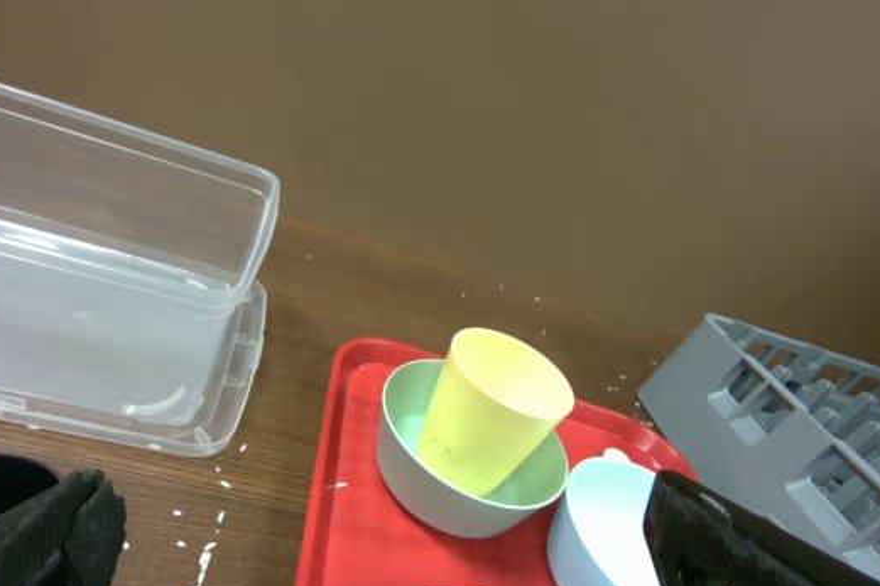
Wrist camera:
**Question:** Please report the distance between the fingertips and the red tray at (x=367, y=515).
**Answer:** 22.4cm

